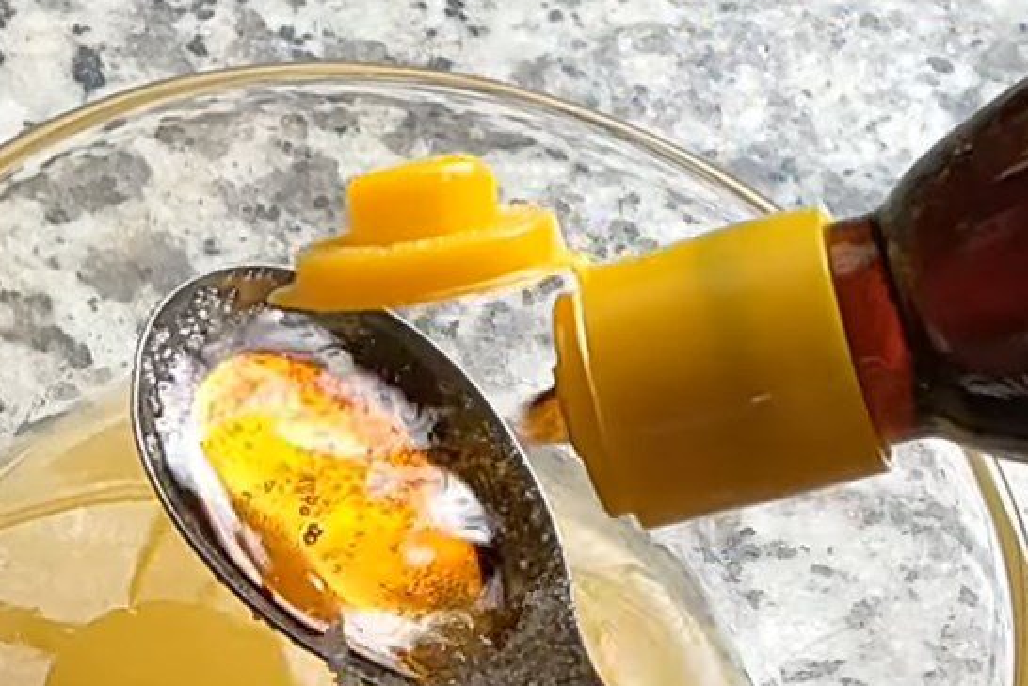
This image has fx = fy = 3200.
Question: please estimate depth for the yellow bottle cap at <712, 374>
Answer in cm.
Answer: Its depth is about 36.3 centimetres.

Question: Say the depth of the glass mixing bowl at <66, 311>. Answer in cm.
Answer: About 51.1 centimetres from the camera.

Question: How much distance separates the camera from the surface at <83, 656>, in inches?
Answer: 18.5 inches, roughly.

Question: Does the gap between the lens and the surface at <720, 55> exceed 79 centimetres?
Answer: No.

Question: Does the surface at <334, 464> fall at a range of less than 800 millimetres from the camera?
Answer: Yes.

